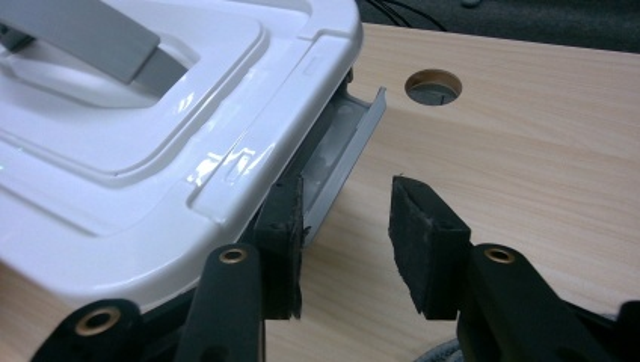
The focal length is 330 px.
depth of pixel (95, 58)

13.3 centimeters.

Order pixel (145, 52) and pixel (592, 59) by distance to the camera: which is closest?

Pixel (145, 52).

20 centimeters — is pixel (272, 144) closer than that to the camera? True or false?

True.

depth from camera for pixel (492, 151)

25.1 centimeters.

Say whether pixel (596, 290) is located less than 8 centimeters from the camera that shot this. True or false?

False.

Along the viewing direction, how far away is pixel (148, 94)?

14.7 centimeters.

